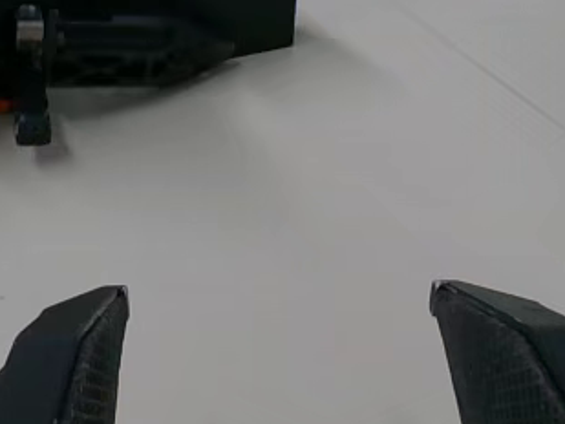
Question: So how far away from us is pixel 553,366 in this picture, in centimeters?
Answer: 7.4 cm

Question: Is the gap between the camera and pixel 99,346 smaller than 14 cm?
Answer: yes

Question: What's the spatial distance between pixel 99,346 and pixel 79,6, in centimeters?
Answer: 21.7 cm

